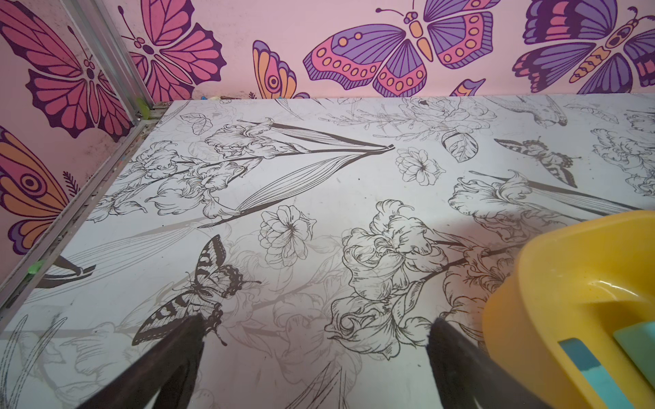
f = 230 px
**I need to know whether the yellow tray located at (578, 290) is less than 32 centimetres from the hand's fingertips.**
Yes.

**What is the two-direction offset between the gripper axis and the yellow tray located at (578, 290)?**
20.3 centimetres right, 5.2 centimetres down.

